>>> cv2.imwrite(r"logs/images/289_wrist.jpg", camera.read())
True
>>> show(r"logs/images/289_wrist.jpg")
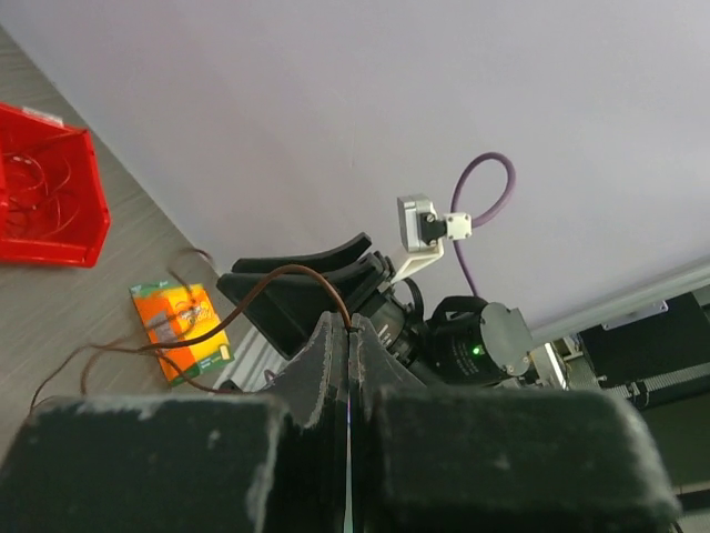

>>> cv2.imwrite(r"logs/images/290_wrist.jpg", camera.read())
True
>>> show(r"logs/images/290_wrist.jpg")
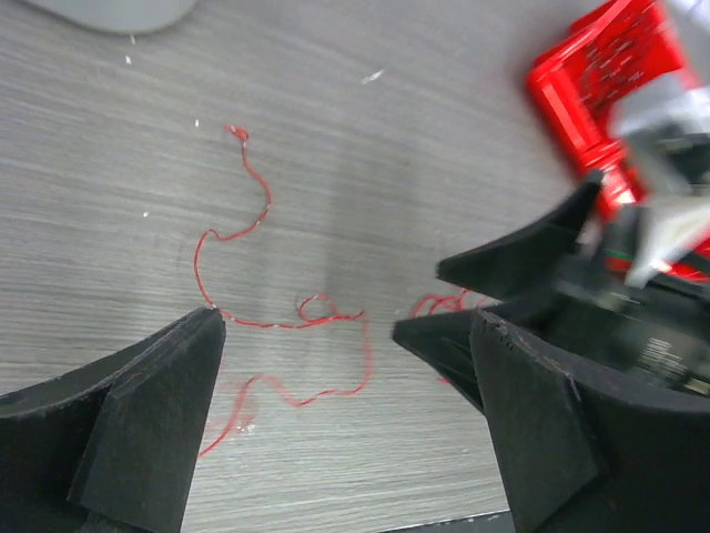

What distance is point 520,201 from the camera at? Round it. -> 18 inches.
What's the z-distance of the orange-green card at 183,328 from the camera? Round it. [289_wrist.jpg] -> 23 inches.
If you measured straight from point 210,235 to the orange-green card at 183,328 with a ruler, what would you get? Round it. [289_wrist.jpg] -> 10 inches.
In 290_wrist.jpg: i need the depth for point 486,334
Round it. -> 5 inches.
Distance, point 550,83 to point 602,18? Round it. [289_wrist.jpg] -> 4 inches.
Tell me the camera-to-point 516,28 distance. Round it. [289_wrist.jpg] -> 22 inches.
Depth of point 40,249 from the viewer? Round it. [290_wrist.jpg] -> 10 inches.
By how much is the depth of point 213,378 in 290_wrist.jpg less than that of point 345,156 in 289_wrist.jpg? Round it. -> 22 inches.
